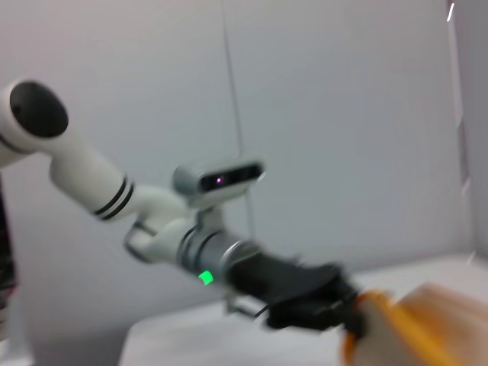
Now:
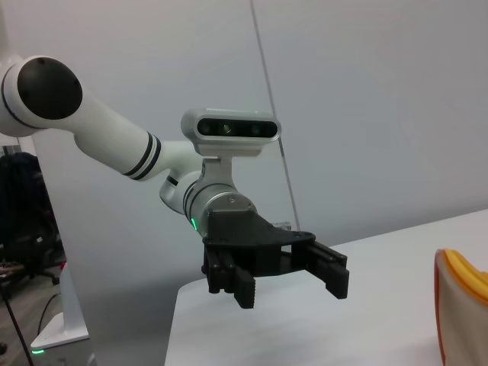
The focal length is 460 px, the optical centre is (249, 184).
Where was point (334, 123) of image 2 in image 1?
[299, 159]
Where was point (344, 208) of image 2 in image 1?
[306, 241]
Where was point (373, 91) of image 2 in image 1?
[337, 131]
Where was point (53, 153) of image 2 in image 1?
[19, 175]
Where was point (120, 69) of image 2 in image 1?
[93, 96]
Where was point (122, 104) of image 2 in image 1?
[92, 129]
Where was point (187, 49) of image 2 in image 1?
[161, 81]
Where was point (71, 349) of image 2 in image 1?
out of view
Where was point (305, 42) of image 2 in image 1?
[275, 81]
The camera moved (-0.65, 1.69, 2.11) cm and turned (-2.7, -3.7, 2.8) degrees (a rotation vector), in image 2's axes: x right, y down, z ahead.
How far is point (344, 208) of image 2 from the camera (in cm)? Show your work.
Same point in image 1: (306, 241)
Lens distortion: small
Without the rotation = (306, 241) rotated by (2.7, 3.7, -2.8) degrees = (338, 216)
Disparity in y = 216 - 208 = 8 px, too small to triangulate
Estimated depth: about 90.7 cm
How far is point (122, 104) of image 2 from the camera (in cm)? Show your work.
Same point in image 1: (92, 129)
Lens distortion: small
Without the rotation = (92, 129) rotated by (2.7, 3.7, -2.8) degrees = (121, 115)
Disparity in y = 115 - 104 = 11 px
Pixels from centre = 115 - 184 = -69 px
Depth = (focal length * move down - pixels from centre * move ahead) / disparity = (460 * 1.69 - (-69) * 2.11) / 11 = (777.4 - (-145.59)) / 11 = 922.99 / 11 = 83.9 cm
